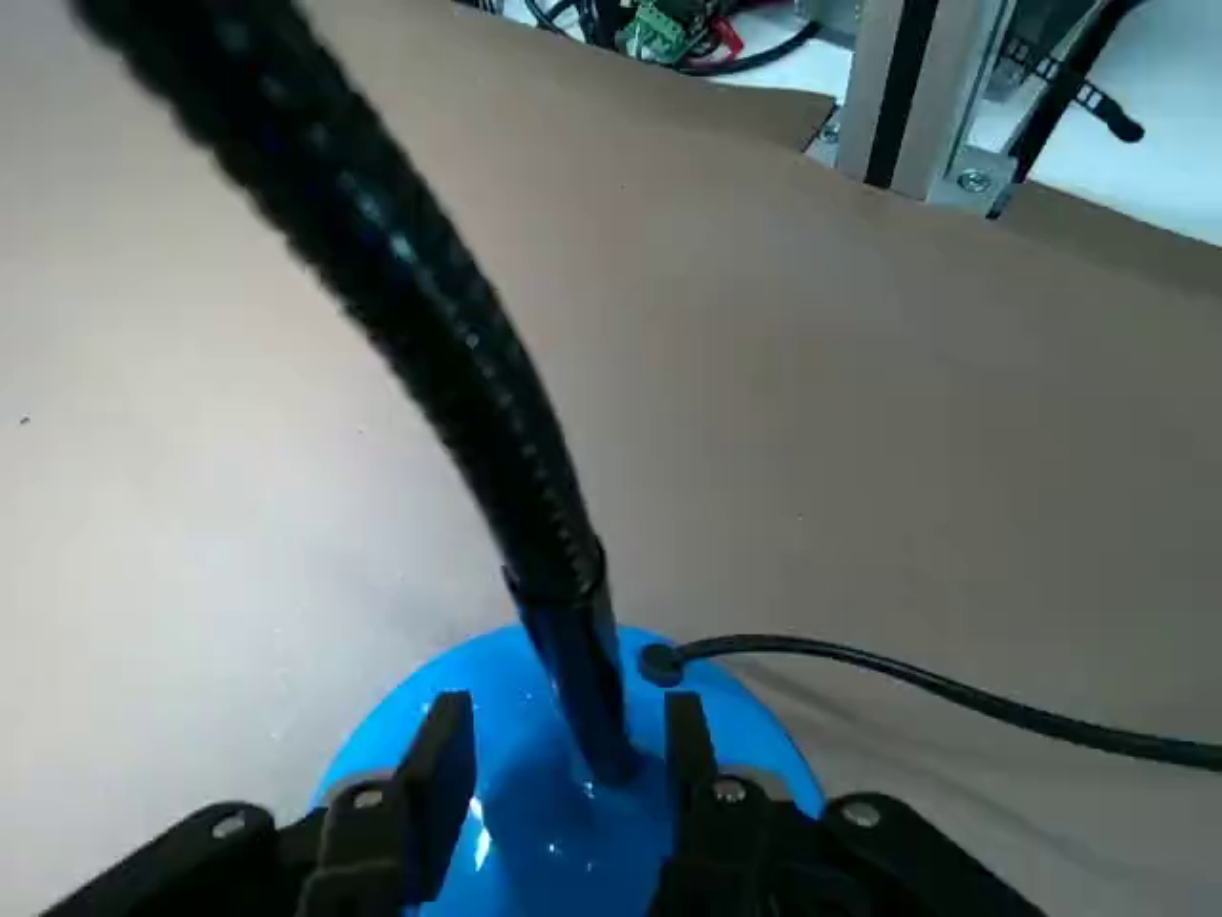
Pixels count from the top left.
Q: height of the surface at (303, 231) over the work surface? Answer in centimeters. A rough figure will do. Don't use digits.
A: eighteen centimetres
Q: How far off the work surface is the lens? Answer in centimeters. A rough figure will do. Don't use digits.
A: twenty-one centimetres
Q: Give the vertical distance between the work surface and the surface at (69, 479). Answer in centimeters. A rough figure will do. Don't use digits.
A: zero centimetres
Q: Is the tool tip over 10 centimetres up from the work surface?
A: no
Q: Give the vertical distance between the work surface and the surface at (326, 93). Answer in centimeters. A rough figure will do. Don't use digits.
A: nineteen centimetres
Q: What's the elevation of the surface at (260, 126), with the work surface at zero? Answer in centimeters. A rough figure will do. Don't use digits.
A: nineteen centimetres
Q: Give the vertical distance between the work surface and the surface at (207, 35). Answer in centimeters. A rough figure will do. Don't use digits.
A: nineteen centimetres
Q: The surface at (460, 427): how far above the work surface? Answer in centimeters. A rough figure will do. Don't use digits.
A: sixteen centimetres
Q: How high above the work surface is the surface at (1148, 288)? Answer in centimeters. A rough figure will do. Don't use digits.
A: zero centimetres
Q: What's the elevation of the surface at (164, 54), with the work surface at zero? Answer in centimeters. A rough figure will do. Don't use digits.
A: nineteen centimetres
